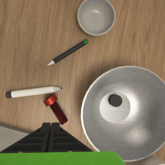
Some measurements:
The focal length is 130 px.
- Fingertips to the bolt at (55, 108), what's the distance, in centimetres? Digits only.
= 13.5
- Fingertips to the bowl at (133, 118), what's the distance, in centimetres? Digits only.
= 24.0
